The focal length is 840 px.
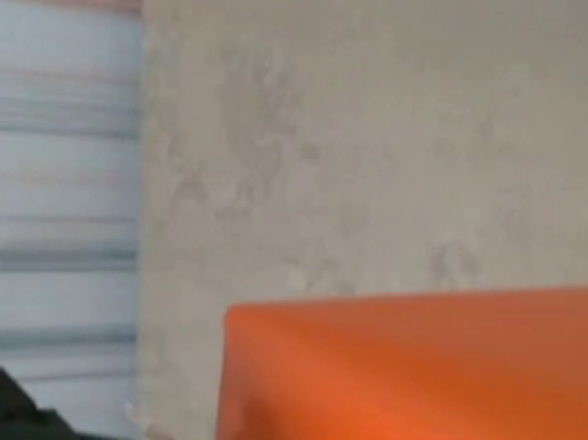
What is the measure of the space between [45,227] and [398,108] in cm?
40.8

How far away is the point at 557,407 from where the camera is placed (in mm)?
127

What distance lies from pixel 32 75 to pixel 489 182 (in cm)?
47.2

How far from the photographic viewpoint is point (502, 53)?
333 mm

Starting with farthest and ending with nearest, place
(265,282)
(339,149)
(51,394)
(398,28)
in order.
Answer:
(51,394) > (265,282) > (339,149) > (398,28)

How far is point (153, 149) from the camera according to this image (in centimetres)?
67.3

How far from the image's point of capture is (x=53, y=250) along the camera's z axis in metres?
0.707

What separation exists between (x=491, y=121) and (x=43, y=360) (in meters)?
0.498

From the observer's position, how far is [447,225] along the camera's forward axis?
35.9 cm

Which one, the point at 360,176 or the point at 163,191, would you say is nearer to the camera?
the point at 360,176

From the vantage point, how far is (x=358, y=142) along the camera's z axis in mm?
419

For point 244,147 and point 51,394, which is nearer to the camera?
point 244,147

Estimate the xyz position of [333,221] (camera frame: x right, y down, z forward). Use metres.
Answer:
(0.021, 0.001, 0.439)

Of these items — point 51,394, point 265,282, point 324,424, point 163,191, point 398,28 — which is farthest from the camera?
point 51,394

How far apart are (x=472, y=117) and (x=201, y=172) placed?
0.277 metres

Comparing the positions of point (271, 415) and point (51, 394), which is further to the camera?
point (51, 394)

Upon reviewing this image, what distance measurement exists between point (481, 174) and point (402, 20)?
0.091 meters

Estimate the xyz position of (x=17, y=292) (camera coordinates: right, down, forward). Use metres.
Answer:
(-0.232, 0.062, 0.695)

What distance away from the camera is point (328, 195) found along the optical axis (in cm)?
44.2

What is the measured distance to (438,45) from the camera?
1.203ft

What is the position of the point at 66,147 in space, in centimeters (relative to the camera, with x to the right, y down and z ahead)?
(-19.2, -6.1, 70.8)

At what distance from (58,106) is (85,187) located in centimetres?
7.0

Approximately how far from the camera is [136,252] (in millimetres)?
738
